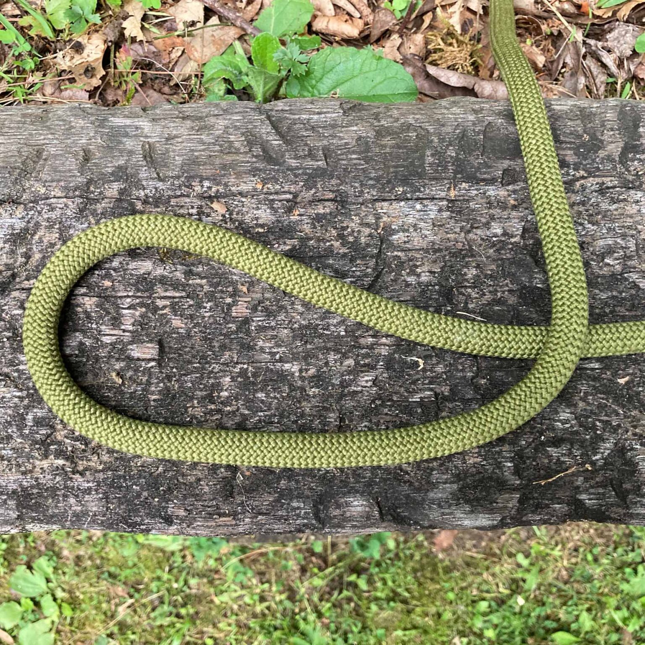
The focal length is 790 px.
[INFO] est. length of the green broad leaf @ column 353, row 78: 2 in
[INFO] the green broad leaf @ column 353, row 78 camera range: 12 in
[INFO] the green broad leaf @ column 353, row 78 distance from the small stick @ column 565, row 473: 7 in
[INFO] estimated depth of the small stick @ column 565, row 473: 10 in
